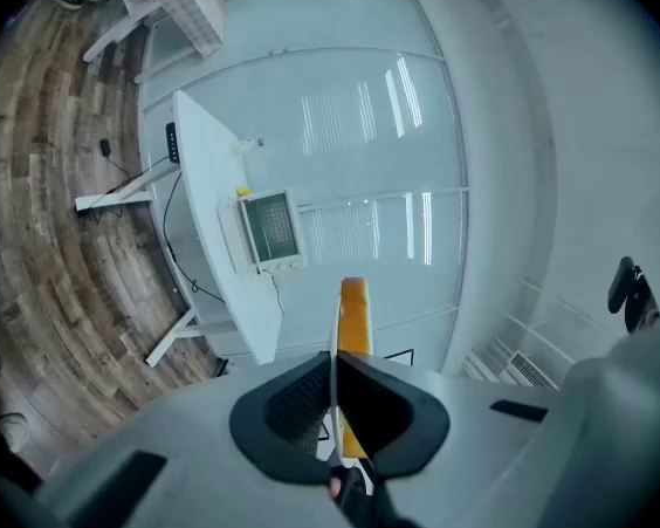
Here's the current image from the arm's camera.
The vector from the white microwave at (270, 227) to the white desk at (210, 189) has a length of 53.0 cm.
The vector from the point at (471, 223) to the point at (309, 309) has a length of 149.5 cm.
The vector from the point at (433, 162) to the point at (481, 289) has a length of 133.2 cm.
